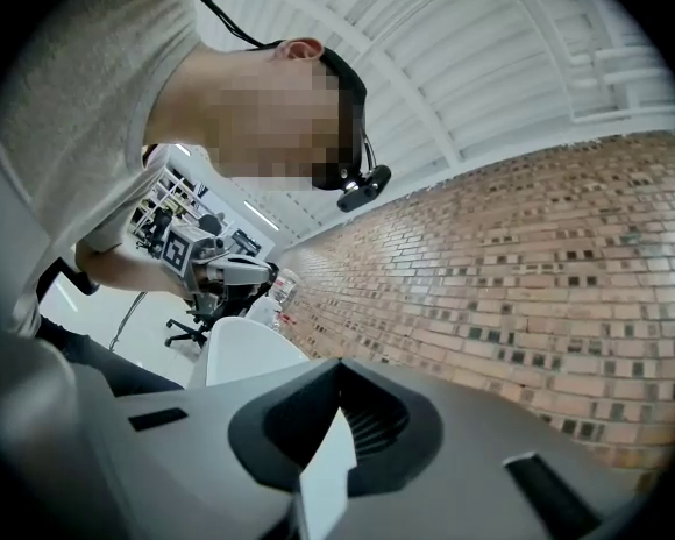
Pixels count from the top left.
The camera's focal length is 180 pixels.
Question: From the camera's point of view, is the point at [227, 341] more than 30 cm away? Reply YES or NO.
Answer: YES

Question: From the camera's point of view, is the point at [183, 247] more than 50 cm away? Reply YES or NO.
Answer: NO

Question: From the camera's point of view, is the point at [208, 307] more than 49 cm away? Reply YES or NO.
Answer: NO

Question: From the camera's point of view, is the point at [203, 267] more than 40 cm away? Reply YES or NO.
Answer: NO

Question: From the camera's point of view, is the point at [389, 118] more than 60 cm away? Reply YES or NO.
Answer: YES

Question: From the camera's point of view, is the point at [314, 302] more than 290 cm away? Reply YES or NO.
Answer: NO

